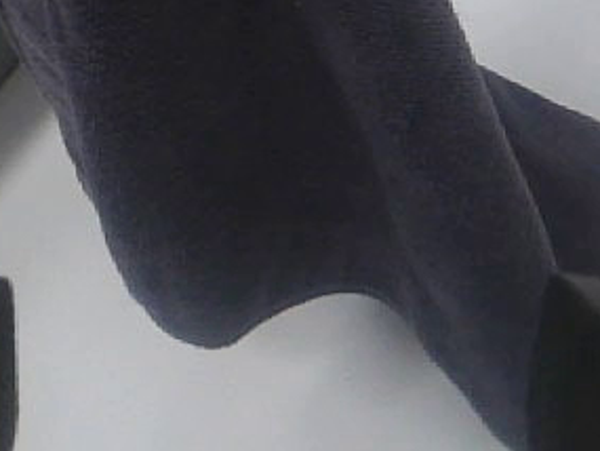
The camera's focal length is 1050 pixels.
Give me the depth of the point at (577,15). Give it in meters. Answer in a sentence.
The z-distance from the camera to the point at (577,15) is 0.460 meters.
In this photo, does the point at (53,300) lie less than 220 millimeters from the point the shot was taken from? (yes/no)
no
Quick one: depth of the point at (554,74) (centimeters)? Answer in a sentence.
The point at (554,74) lies at roughly 44.7 centimeters from the camera.
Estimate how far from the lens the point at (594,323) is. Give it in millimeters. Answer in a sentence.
Along the camera's viewing axis, the point at (594,323) is 107 millimeters out.
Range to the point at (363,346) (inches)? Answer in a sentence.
The distance from the camera to the point at (363,346) is 16.0 inches.
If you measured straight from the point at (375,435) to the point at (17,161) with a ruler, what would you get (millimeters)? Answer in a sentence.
A straight line from the point at (375,435) to the point at (17,161) would be 234 millimeters long.
